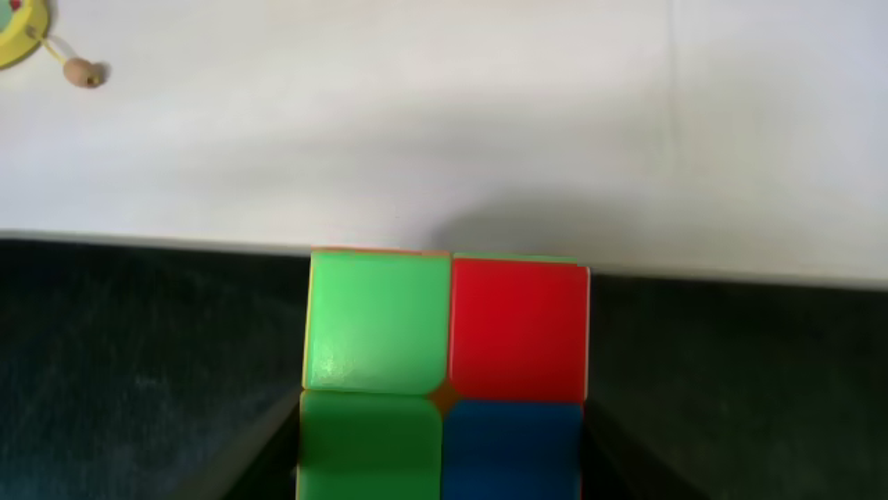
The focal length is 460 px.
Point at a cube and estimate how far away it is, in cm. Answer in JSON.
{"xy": [519, 307], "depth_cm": 8.1}
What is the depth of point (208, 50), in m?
0.200
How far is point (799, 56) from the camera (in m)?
0.196
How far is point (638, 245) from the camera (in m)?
0.173
